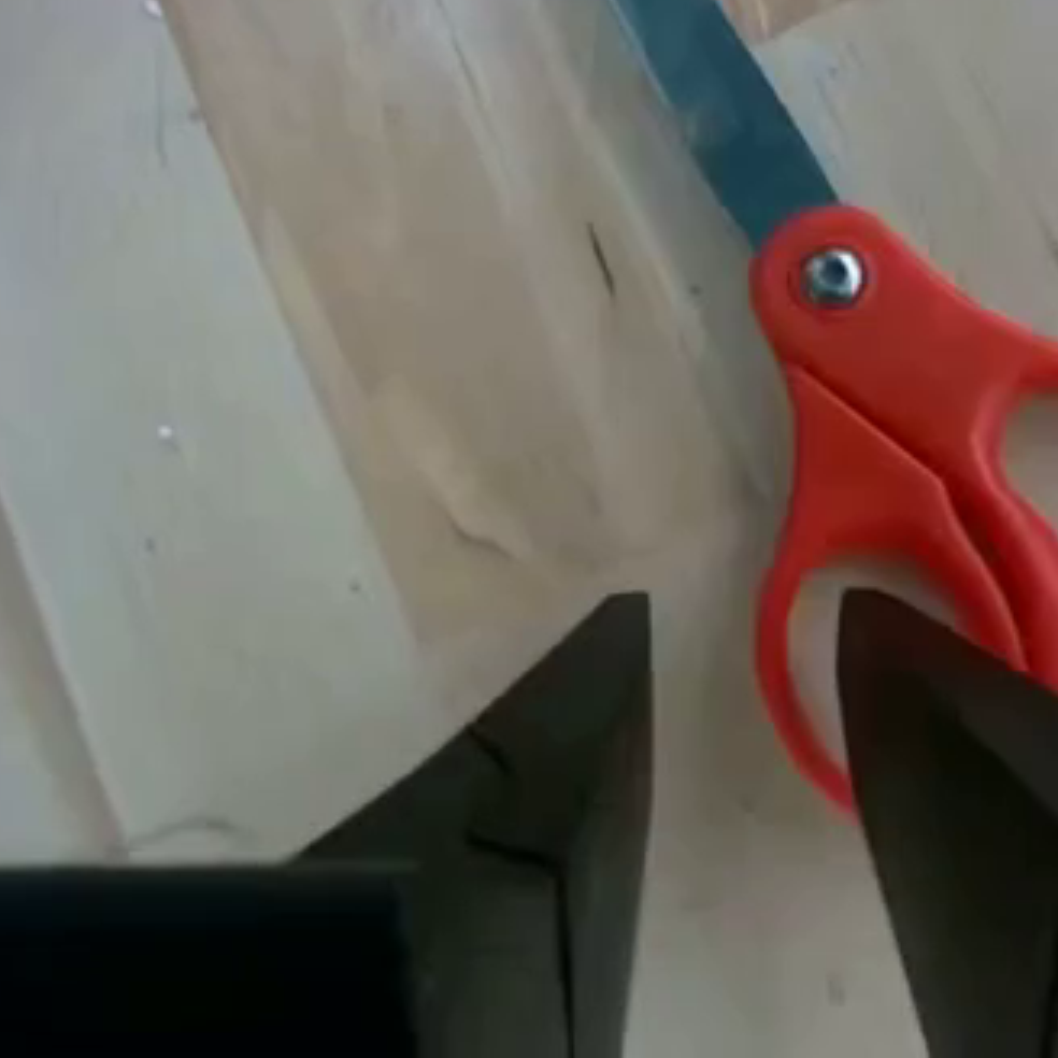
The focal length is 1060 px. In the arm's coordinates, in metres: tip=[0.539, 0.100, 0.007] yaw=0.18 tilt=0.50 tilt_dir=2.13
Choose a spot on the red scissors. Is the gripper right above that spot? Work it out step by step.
Red scissors: at (991, 511)
Spot straight below the gripper: (775, 651)
Offset right in the picture: about 0.023 m
Offset up in the picture: about 0.015 m
Picture right, in the arm's axes = (cos(yaw), sin(yaw)) = (cos(0.18), sin(0.18)) = (0.984, 0.179)
Picture up, in the arm's axes = (-sin(yaw), cos(yaw)) = (-0.179, 0.984)
Move = offset right * picture right + offset up * picture up = 0.023 * (0.984, 0.179) + 0.015 * (-0.179, 0.984) = (0.020, 0.019) m
Target = tip + move = (0.539, 0.100) + (0.020, 0.019) = (0.559, 0.119) m
Length of the move = sqrt(0.020^2 + 0.019^2) = 0.028 m
Lined up (within 0.02 m)? 0.028 >= 0.02, so no
